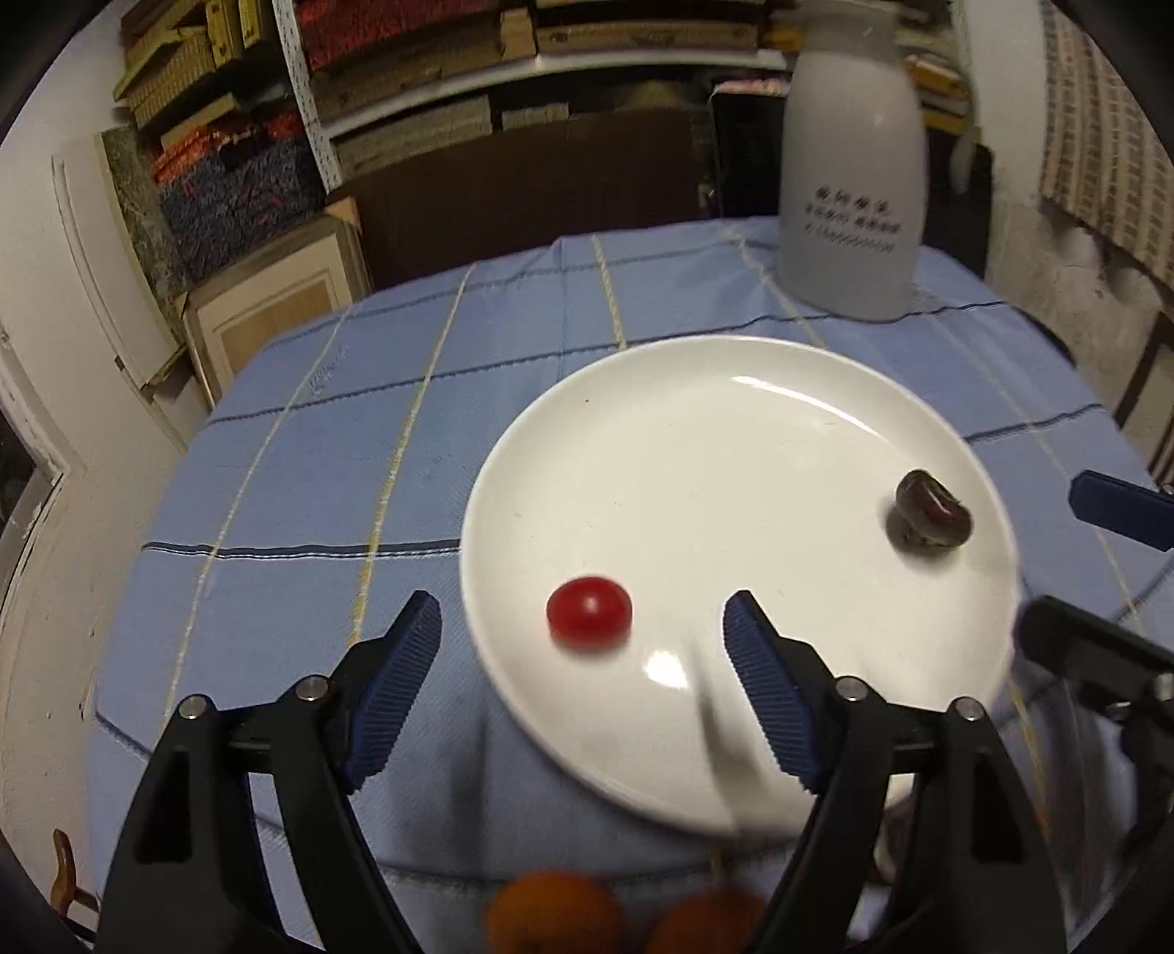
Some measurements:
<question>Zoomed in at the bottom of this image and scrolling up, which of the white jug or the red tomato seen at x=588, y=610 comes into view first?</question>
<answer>the red tomato</answer>
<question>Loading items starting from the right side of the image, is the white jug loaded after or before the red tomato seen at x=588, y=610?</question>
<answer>before</answer>
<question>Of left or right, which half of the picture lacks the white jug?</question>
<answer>left</answer>
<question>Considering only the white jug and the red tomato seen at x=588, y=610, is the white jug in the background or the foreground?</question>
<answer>the background</answer>
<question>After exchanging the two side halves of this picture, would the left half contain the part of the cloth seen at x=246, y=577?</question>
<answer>no</answer>
